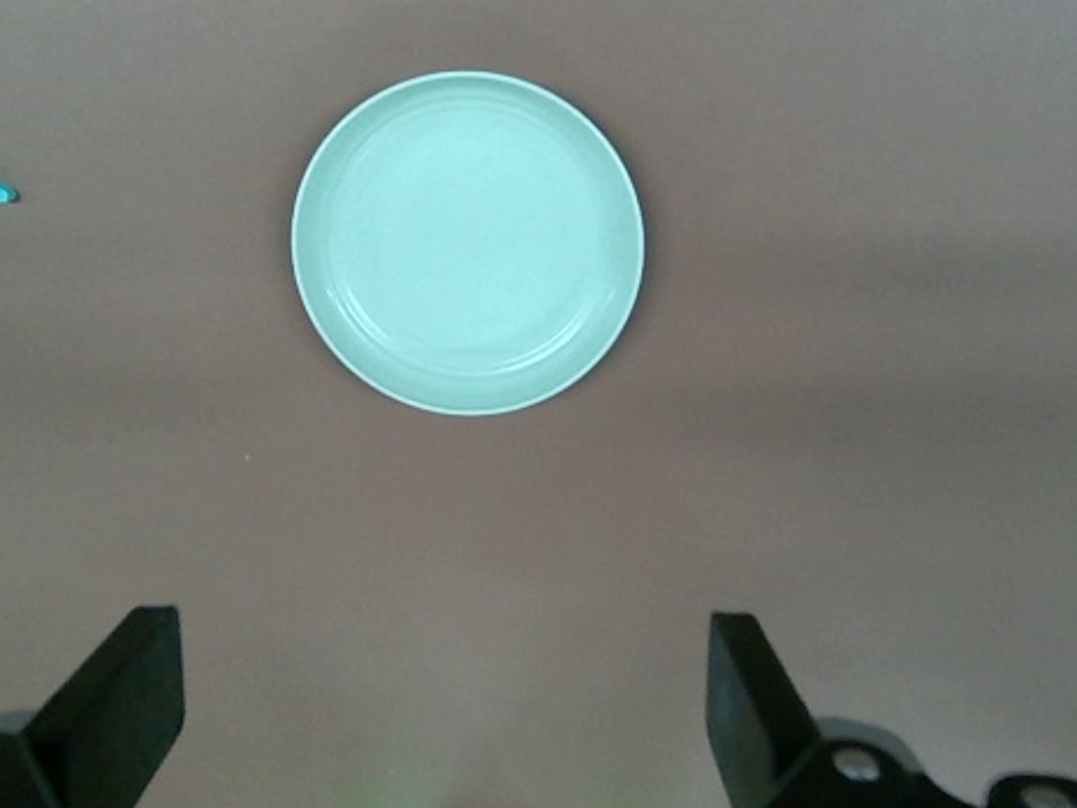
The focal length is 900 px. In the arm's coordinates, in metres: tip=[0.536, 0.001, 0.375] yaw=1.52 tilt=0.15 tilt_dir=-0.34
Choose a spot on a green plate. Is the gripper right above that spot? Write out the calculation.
Green plate: at (466, 241)
Going straight down, the gripper lands at: (514, 246)
Offset right in the picture ≈ -0.028 m
Offset up in the picture ≈ 0.004 m
Picture right, in the arm's axes = (cos(yaw), sin(yaw)) = (cos(1.52), sin(1.52)) = (0.051, 0.999)
Picture up, in the arm's axes = (-sin(yaw), cos(yaw)) = (-0.999, 0.051)
Move = offset right * picture right + offset up * picture up = -0.028 * (0.051, 0.999) + 0.004 * (-0.999, 0.051) = (-0.005, -0.028) m
New position = tip + move = (0.536, 0.001) + (-0.005, -0.028) = (0.531, -0.027) m
Length of the move = sqrt((-0.005)^2 + (-0.028)^2) = 0.028 m
Lined up (within 0.02 m)? 0.028 >= 0.02, so no
